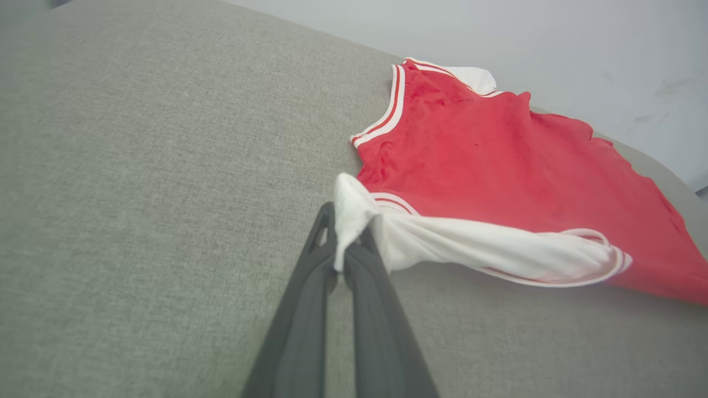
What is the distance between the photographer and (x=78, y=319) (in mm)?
114

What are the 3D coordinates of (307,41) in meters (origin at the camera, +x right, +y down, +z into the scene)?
(-0.059, -0.193, 0.350)

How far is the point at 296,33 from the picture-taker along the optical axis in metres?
0.36

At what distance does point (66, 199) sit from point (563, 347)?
1.064 feet

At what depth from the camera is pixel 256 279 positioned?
5.73 inches

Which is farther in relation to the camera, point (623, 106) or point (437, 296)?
point (623, 106)

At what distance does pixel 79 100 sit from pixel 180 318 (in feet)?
0.59

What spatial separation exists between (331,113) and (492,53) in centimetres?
52.1

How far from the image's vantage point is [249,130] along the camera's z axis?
0.684ft

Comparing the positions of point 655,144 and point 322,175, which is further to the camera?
point 655,144

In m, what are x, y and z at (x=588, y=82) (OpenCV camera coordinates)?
(0.558, -0.254, 0.619)

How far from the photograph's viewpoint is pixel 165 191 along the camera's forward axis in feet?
0.53

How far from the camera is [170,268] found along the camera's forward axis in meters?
0.14

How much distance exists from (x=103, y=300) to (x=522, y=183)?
32.2cm

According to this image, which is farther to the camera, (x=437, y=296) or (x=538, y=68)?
(x=538, y=68)

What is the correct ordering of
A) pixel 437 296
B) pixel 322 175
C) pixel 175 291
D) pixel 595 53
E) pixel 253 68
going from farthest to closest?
1. pixel 595 53
2. pixel 253 68
3. pixel 322 175
4. pixel 437 296
5. pixel 175 291

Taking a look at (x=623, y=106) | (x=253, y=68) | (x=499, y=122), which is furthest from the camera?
(x=623, y=106)

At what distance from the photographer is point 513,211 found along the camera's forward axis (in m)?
0.23

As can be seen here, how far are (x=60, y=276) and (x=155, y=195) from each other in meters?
0.06

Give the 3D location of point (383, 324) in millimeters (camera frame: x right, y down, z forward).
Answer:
(7, 31, 62)

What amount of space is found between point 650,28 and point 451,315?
782mm

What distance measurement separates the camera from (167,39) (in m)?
0.27

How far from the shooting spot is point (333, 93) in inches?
10.82
